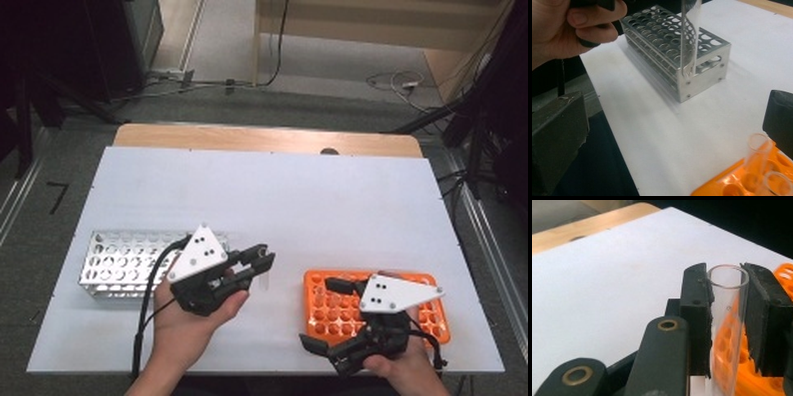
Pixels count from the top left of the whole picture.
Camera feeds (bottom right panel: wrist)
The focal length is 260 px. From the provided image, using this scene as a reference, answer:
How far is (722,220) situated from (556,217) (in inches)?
52.40

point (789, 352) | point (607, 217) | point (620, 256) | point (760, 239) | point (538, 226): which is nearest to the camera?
point (789, 352)

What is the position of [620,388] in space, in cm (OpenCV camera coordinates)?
(-1.1, 2.5, 7.4)

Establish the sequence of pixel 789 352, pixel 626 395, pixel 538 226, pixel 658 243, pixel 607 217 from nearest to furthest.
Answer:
pixel 626 395
pixel 789 352
pixel 658 243
pixel 607 217
pixel 538 226

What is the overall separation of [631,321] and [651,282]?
8.8 cm

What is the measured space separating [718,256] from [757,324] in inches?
16.52

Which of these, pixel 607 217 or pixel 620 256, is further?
pixel 607 217

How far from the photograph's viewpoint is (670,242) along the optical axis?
1.701ft

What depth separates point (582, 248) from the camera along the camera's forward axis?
481 millimetres

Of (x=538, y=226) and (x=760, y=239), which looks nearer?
(x=760, y=239)

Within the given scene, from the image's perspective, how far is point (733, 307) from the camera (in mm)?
90

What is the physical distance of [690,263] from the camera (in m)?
0.46

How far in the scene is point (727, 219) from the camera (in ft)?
4.18

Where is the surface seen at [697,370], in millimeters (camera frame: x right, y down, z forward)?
(12, 25, 88)

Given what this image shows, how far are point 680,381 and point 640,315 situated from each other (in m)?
0.31

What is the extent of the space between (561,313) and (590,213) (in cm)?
192.3

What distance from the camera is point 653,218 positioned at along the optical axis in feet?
1.96

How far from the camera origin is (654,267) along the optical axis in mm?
449

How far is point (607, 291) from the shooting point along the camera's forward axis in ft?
1.29

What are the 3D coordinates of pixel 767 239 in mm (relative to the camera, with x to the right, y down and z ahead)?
(494, -273, 1142)

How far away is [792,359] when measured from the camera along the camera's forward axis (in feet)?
0.24

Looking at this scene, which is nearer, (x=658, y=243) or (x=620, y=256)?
(x=620, y=256)

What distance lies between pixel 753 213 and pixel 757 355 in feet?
3.96
